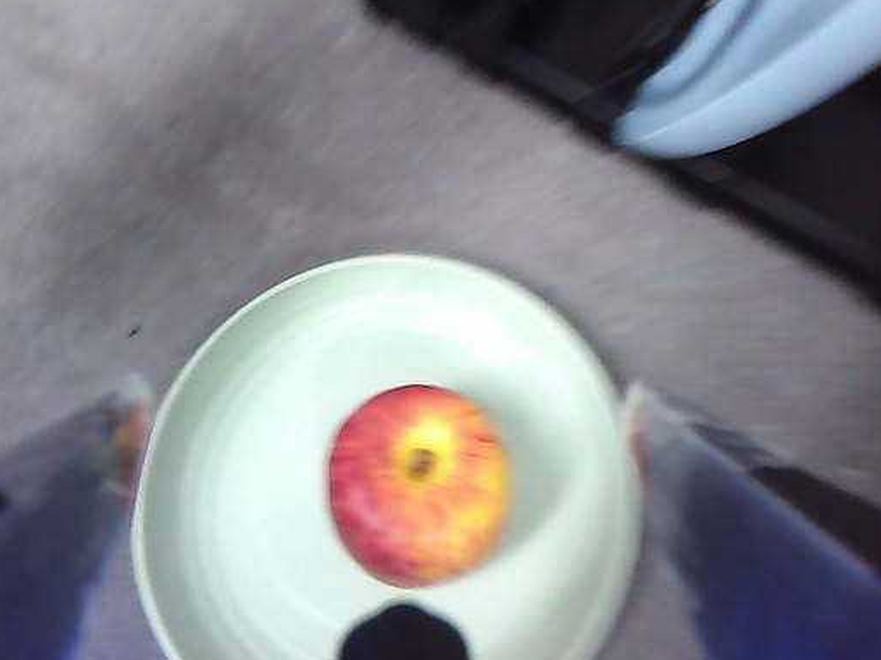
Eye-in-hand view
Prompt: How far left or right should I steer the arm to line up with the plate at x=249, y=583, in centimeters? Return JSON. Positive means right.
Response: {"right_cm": -5.7}

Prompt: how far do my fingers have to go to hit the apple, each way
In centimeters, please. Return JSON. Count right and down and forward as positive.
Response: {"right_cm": 1.0, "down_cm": 9.6, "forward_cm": 11.3}

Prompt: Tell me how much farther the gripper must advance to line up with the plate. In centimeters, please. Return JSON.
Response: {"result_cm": 13.0}

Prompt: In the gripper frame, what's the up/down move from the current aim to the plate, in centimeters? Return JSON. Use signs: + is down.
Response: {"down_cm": 16.5}

